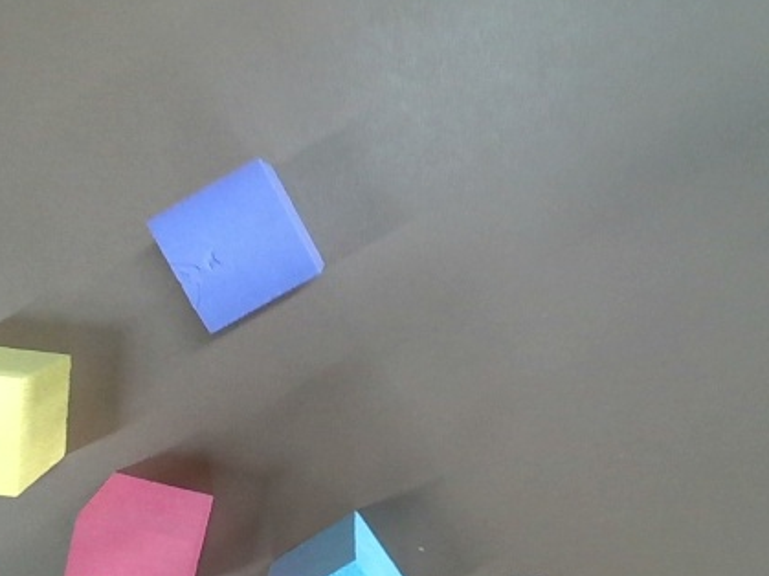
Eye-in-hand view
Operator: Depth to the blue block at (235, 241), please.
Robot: Around 32.6 centimetres
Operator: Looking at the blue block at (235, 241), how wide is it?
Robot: Around 6.3 centimetres
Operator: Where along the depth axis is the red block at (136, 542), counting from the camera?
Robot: Around 35.0 centimetres
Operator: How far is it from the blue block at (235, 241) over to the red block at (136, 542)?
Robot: Around 15.7 centimetres
